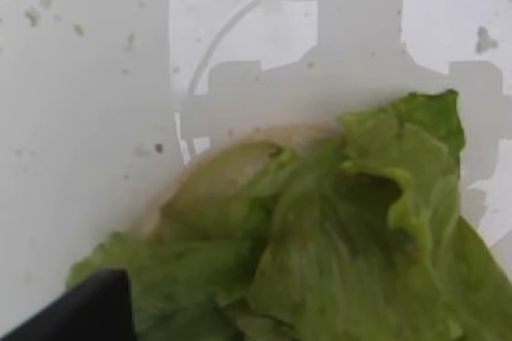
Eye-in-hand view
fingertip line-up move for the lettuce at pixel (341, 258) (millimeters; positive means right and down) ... [+0, -1]
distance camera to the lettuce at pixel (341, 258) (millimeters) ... 138
